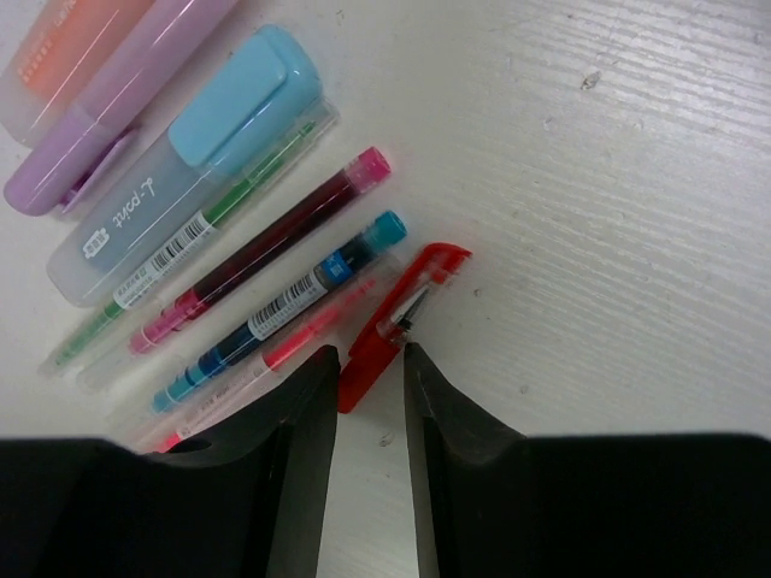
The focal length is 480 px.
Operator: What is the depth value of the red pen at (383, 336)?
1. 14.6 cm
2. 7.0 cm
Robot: 1. 14.6 cm
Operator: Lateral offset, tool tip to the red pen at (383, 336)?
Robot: right: 0.4 cm
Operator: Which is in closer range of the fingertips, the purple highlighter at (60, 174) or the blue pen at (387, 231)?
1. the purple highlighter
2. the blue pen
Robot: 2. the blue pen
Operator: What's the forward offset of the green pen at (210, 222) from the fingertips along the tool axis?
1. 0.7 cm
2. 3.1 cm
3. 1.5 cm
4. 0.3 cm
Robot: 2. 3.1 cm
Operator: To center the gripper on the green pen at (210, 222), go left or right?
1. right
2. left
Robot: 2. left
